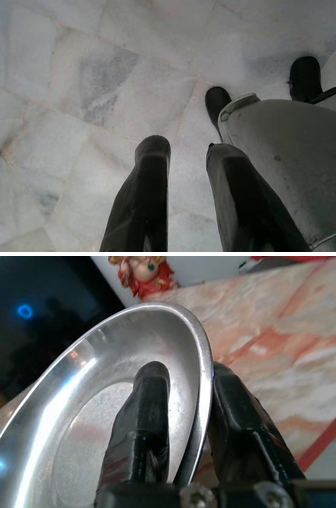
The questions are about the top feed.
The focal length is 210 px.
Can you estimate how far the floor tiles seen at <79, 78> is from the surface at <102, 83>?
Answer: 7.5 centimeters
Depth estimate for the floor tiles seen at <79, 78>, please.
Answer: 63.8 centimeters
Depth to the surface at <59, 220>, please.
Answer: 75.9 centimeters
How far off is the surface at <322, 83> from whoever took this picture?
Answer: 56.0 centimeters
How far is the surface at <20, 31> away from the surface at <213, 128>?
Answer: 65.0 centimeters
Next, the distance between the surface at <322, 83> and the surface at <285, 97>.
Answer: 9.8 centimeters
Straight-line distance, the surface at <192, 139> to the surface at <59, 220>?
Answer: 57.2 centimeters
